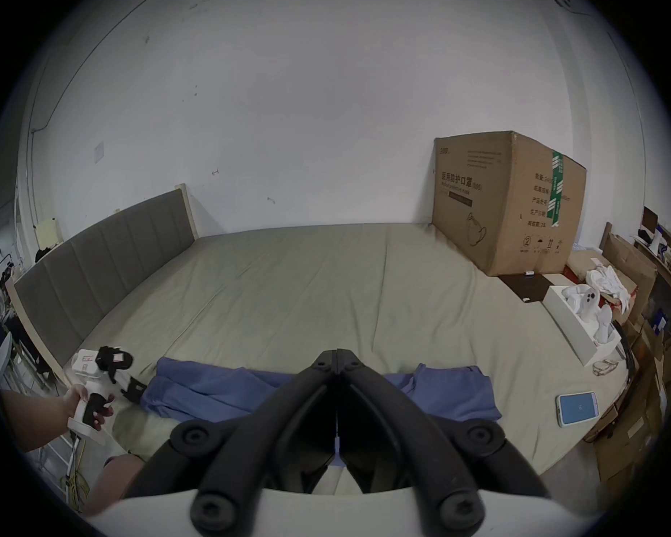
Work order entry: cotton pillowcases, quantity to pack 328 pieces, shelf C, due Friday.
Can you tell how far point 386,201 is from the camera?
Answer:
About 107.6 centimeters.
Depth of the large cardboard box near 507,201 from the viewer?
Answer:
The large cardboard box near 507,201 sits about 46.8 centimeters away.
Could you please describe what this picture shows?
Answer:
A wide-angle view from above a black gripper shows a bed with a pale green sheet, a folded blue cloth, a big cardboard box and a phone-like device, while a person's hand holds a white and black device on the left.
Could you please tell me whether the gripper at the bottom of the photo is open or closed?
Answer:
It looks closed.
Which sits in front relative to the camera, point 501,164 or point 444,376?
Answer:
The closer one is point 444,376.
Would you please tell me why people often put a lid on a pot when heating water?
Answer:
A lid keeps the heat in, so the water boils sooner and uses less energy.
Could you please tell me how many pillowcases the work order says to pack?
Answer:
The work order says to pack 328 pieces.
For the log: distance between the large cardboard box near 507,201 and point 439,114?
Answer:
~70.6 centimeters
